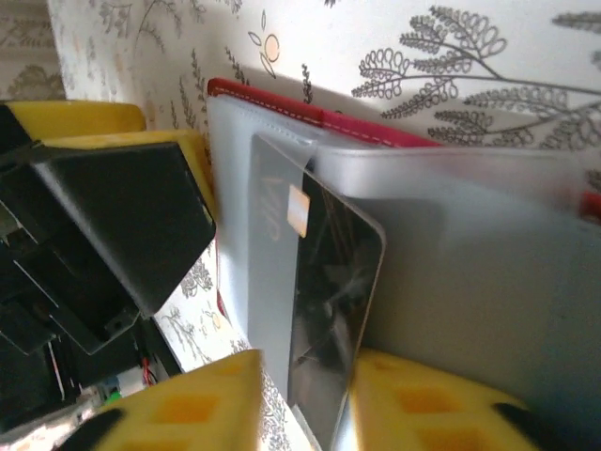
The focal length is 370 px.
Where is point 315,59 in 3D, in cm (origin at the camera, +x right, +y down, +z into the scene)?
(0.3, -4.2, 9.3)

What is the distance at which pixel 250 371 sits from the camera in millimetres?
77

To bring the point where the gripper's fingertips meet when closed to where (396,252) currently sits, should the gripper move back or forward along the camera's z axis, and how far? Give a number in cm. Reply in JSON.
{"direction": "back", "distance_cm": 1.8}

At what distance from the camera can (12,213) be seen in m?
0.092

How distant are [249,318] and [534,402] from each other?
0.317ft

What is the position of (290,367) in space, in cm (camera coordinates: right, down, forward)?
(-0.4, 4.5, 11.4)

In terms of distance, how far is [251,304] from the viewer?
0.439ft

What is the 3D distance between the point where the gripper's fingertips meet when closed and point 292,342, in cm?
1.7

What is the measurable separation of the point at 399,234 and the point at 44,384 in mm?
341

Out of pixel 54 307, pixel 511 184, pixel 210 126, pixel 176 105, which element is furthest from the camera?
pixel 176 105

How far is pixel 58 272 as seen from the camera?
4.14 inches

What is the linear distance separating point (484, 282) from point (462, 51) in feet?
0.134

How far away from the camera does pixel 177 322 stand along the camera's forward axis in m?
0.269

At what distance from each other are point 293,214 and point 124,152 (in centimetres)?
5.1

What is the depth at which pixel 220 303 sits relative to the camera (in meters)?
0.185

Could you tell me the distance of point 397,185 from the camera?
0.070m

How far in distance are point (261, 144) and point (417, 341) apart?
0.064 m

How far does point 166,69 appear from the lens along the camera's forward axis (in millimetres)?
172

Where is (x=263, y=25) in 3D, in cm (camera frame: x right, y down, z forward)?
(-1.2, -5.8, 10.6)

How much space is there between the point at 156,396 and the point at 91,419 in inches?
0.42

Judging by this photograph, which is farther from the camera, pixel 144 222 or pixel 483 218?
pixel 144 222

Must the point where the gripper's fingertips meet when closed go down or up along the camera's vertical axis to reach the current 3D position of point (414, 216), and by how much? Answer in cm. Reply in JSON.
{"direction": "up", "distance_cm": 3.7}

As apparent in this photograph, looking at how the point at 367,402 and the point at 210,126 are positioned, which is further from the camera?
the point at 210,126

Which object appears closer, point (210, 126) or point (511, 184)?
point (511, 184)

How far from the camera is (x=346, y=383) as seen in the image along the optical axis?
0.090 meters

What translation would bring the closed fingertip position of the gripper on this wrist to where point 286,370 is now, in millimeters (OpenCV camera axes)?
(-6, 11, 24)

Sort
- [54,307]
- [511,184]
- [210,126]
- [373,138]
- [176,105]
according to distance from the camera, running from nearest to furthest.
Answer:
[511,184] → [373,138] → [54,307] → [210,126] → [176,105]
